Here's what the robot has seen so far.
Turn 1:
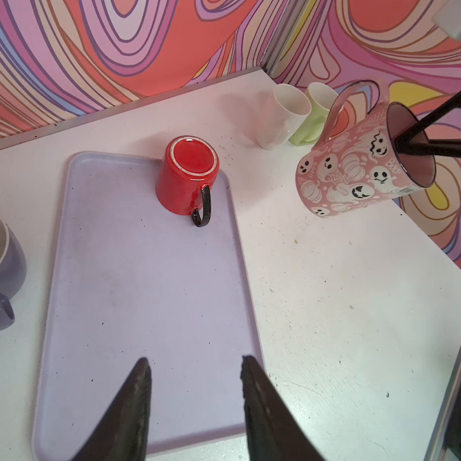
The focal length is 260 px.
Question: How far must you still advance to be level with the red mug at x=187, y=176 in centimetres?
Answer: The axial distance from the jaws to the red mug at x=187, y=176 is 28.7 cm.

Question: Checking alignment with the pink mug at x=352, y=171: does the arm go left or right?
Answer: Relative to the gripper, the pink mug at x=352, y=171 is on the right.

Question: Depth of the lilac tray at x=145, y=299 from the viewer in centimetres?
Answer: The distance from the camera to the lilac tray at x=145, y=299 is 35.0 cm.

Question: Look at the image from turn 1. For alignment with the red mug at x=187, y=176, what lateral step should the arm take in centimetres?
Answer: The lateral move that lines the hand up with the red mug at x=187, y=176 is 0.9 cm left.

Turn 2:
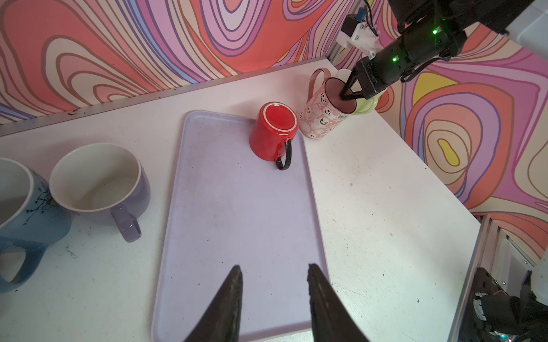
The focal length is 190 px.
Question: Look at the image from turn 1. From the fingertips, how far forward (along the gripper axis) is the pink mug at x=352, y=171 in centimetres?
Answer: Only counting the approach direction, the pink mug at x=352, y=171 is forward of the fingertip plane by 20.5 cm.

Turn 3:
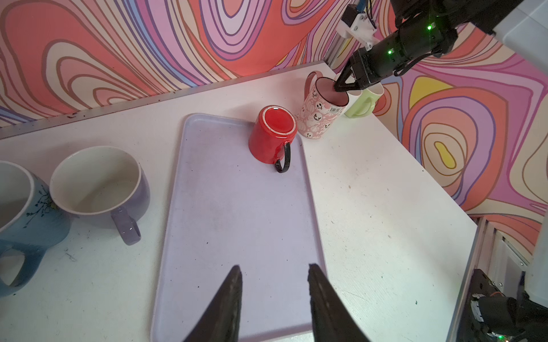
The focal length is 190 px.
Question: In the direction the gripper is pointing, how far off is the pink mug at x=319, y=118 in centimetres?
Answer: Counting only the direction the gripper points, the pink mug at x=319, y=118 is ahead of the jaw tips by 38.3 cm.

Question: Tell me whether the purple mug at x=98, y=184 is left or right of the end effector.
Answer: Compared with the jaws, the purple mug at x=98, y=184 is off to the left.

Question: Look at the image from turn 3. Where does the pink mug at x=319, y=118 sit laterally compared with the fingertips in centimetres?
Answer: The arm's lateral step to align the jaws with the pink mug at x=319, y=118 is 10.6 cm right.

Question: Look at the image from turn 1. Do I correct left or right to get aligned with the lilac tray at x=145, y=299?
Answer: The lilac tray at x=145, y=299 is positioned to the gripper's left.

